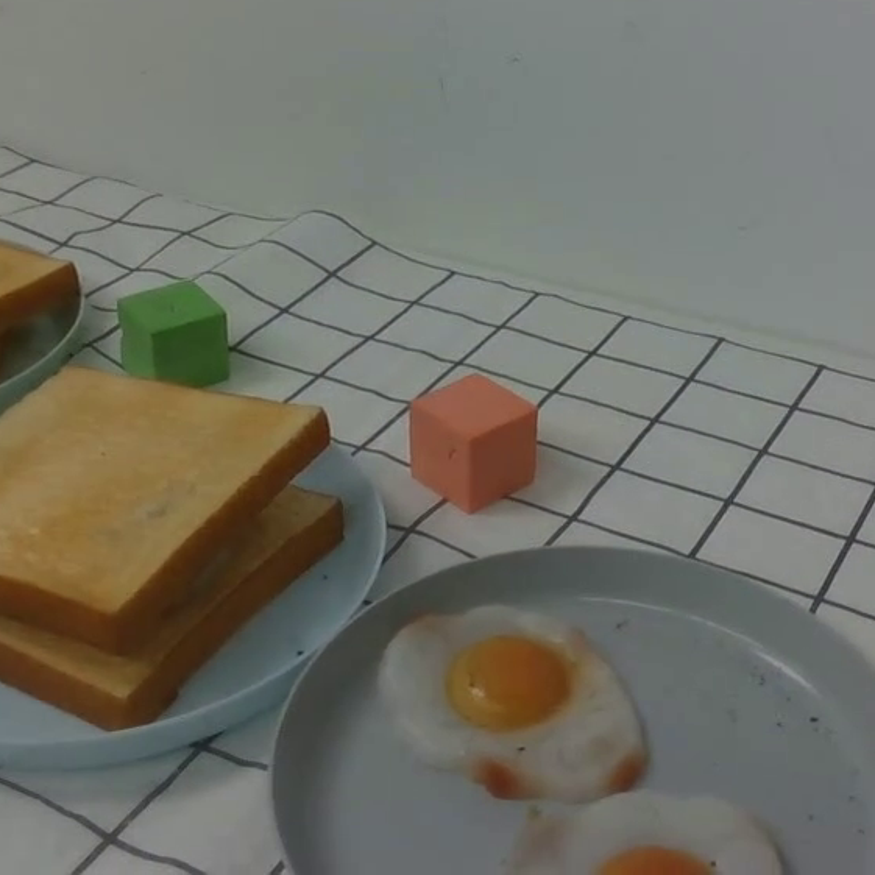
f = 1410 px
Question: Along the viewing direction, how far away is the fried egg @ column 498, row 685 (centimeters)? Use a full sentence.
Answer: The fried egg @ column 498, row 685 has a depth from the camera of 43.7 cm.

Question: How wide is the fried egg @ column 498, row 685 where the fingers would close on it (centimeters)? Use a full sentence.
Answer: The real-world width of the fried egg @ column 498, row 685 is close to 7.7 cm.

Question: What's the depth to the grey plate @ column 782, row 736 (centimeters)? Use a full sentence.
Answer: Relative to the camera, the grey plate @ column 782, row 736 sits at a depth of 43.3 cm.

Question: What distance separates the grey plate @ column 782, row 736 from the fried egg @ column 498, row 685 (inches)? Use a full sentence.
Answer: A string stretched from the grey plate @ column 782, row 736 to the fried egg @ column 498, row 685 would measure 3.5 in.

